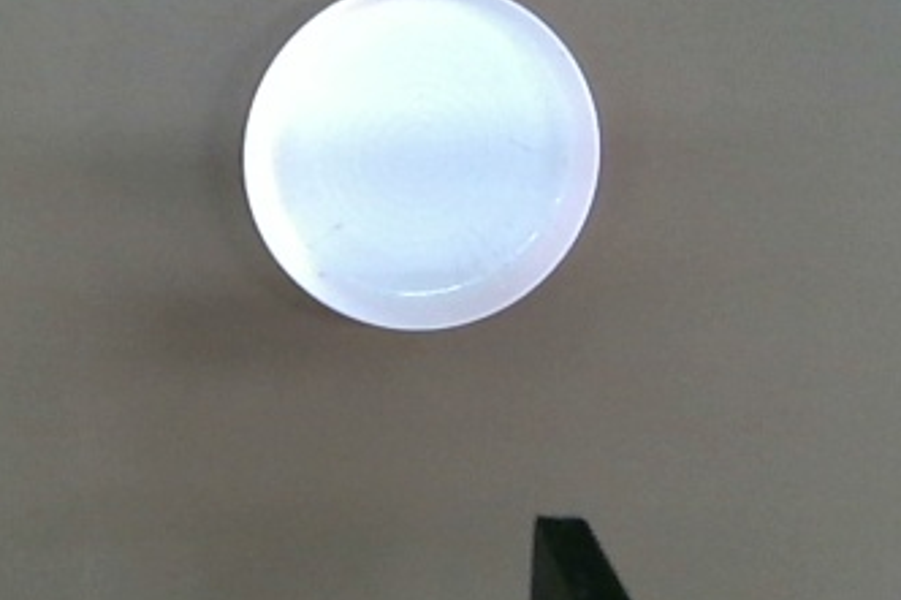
Using the camera on my hand, how far up or down is the white round plate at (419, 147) from where I point? (in millimeters) Answer: up by 20
Distance from the jaw tips to the white round plate along the approach axis? (in millimeters) Just the number. Answer: 395
Can you see if the white round plate is left of the fingertips? Answer: Nope.
